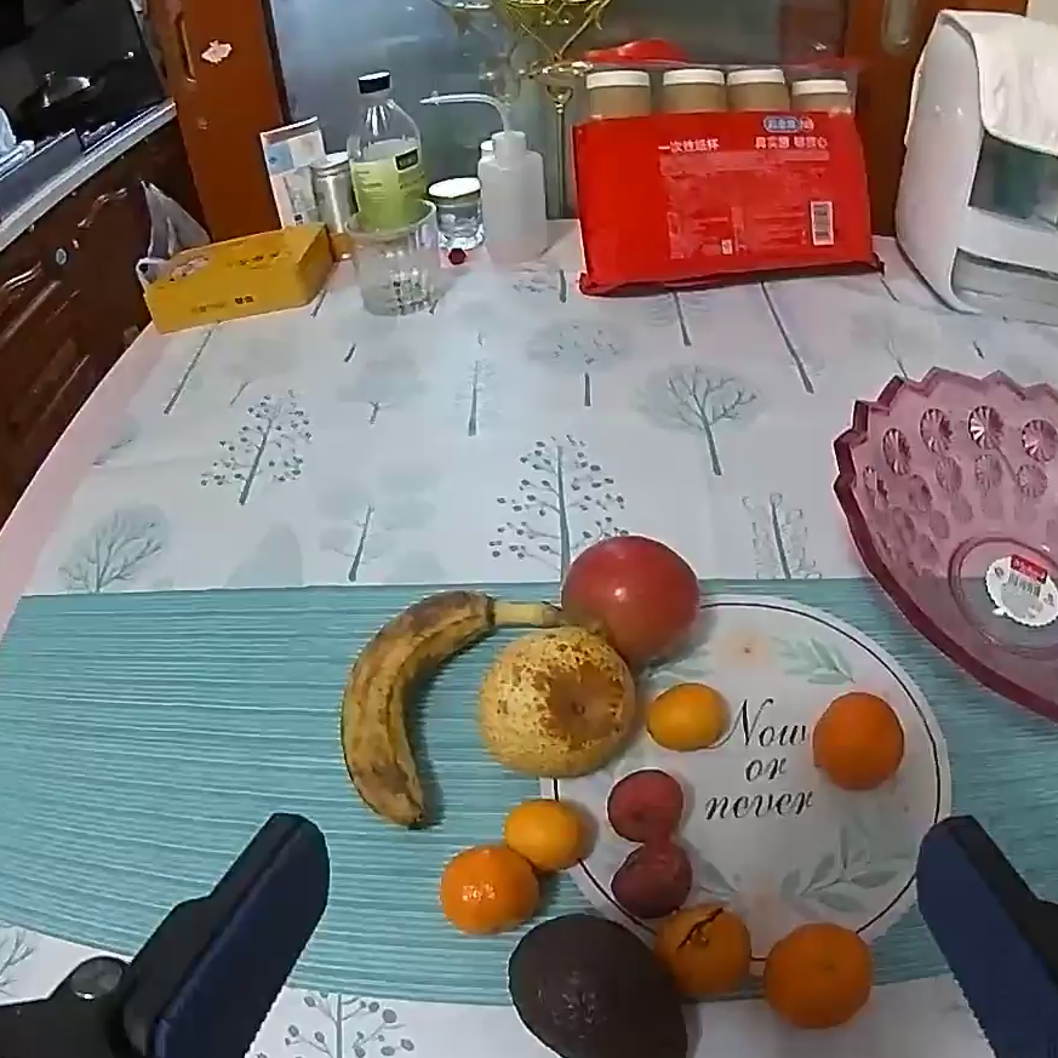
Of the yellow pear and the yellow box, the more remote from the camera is the yellow box.
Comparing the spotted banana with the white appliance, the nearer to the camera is the spotted banana.
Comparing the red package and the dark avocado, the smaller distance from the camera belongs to the dark avocado.
